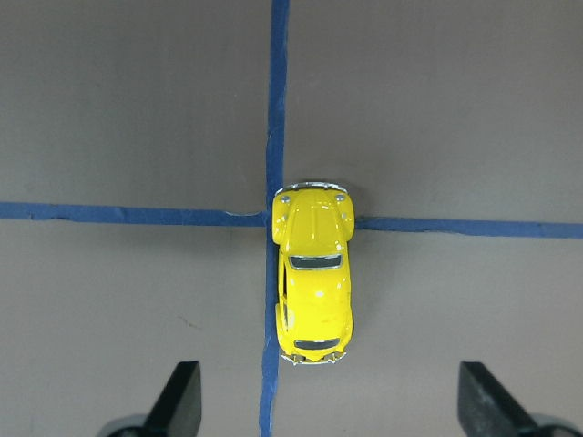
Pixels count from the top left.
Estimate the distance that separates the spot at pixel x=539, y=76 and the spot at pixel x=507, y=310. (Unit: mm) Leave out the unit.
151
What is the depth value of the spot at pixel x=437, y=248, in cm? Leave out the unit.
27.1
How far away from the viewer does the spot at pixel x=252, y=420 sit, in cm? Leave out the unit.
28.7
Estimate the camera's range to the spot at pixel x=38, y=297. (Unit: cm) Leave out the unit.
26.2
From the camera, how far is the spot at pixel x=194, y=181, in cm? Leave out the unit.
25.4
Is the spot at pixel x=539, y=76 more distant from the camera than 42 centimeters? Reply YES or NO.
NO.
